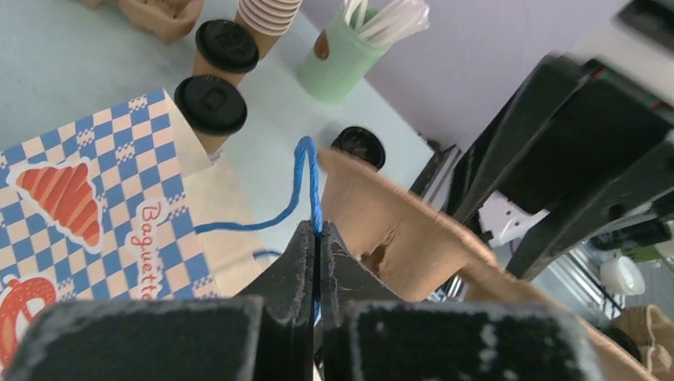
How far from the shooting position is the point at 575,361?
1.23 inches

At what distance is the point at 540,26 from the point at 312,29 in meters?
0.427

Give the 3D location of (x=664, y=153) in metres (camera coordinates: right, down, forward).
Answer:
(0.152, -0.017, 0.184)

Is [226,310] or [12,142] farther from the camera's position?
[12,142]

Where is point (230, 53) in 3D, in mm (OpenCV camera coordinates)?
(-144, -184, 509)

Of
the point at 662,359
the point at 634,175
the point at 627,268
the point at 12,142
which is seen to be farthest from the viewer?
the point at 627,268

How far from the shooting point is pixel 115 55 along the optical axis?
535 millimetres

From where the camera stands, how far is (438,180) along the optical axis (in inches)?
31.64

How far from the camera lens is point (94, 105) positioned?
48.9cm

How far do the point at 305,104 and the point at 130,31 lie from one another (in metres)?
0.299

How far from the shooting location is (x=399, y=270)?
19.2cm

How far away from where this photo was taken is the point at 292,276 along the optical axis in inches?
3.54

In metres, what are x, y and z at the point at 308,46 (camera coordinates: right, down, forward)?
(-0.057, -0.290, 0.768)

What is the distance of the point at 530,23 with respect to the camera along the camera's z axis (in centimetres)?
67.7

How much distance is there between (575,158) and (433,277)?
11.2cm

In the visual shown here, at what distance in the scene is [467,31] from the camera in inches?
28.88

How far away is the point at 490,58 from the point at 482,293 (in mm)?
665

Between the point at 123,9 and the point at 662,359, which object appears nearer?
the point at 123,9

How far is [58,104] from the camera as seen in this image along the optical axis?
46.6 centimetres

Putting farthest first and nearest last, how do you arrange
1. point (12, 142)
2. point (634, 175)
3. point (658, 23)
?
point (12, 142) > point (634, 175) > point (658, 23)

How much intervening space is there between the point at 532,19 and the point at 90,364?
2.621 ft

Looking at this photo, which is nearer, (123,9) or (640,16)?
(640,16)

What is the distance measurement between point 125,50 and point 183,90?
17.8 centimetres
